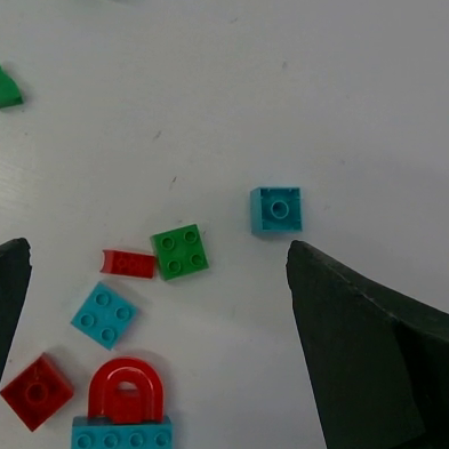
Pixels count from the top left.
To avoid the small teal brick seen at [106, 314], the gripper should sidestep right.
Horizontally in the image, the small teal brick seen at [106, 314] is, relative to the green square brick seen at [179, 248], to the left.
